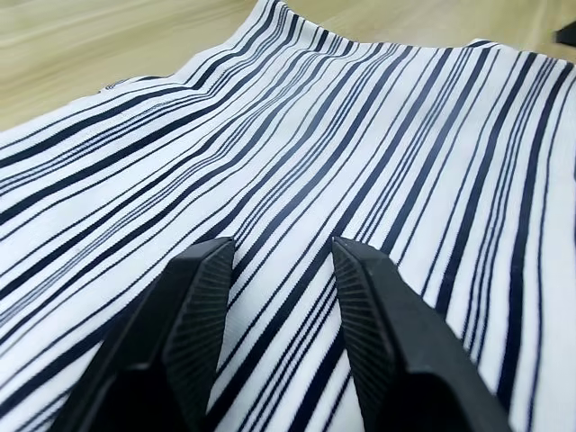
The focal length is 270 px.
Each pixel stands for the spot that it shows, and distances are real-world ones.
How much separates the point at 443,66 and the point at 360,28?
3.65 inches

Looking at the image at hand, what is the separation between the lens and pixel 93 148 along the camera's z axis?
4.91 inches

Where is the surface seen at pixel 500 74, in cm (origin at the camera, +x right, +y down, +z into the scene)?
(12.5, -9.4, 16.1)

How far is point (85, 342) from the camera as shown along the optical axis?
0.267 feet

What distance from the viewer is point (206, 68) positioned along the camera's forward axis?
0.178 m

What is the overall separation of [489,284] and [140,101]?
18.1 cm

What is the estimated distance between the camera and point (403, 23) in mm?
231

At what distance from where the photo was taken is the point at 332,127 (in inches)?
5.69

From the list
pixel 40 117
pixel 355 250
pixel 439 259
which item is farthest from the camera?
pixel 40 117

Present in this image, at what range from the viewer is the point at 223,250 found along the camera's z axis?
8.4 centimetres

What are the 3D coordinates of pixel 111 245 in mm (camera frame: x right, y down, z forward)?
(-66, 5, 101)

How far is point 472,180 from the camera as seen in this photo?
0.121 meters

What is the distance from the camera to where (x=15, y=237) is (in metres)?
0.096

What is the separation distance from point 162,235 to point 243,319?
0.046 m

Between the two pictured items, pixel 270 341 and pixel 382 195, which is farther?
pixel 382 195

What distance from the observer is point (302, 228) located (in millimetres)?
110

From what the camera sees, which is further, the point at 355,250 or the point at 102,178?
the point at 102,178

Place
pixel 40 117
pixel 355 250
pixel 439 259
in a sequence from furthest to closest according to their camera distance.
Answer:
1. pixel 40 117
2. pixel 439 259
3. pixel 355 250

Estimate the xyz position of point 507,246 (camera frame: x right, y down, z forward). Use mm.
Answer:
(81, 6, 102)

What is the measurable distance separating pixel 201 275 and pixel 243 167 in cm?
7.4

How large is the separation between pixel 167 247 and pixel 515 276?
0.409 feet

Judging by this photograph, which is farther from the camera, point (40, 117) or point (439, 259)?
point (40, 117)

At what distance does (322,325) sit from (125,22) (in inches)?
10.99
